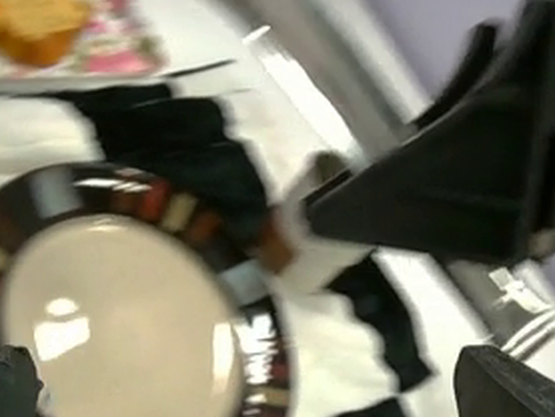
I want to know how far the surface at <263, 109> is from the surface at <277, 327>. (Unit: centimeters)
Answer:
approximately 22.7 centimeters
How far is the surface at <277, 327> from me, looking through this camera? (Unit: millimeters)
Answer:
approximately 516 millimeters
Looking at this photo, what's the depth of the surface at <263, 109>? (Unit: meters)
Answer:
approximately 0.675 meters
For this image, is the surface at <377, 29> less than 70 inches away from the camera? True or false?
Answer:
true
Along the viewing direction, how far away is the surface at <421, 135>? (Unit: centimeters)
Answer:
approximately 29.5 centimeters
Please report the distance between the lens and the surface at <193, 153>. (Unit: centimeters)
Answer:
approximately 58.0 centimeters
